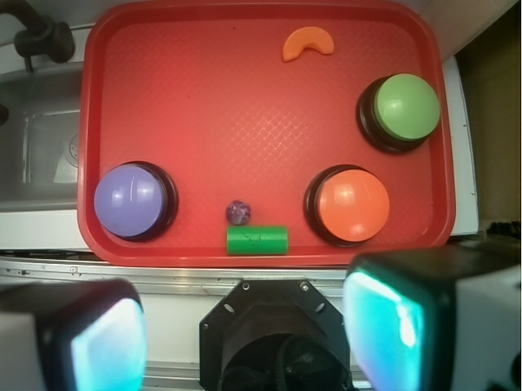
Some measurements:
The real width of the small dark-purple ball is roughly 25 millimetres.
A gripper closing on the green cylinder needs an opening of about 27 millimetres.
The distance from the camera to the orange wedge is 302 millimetres.
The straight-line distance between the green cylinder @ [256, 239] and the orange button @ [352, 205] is 98 millimetres.
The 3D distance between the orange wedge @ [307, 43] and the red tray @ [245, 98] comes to 98 millimetres.
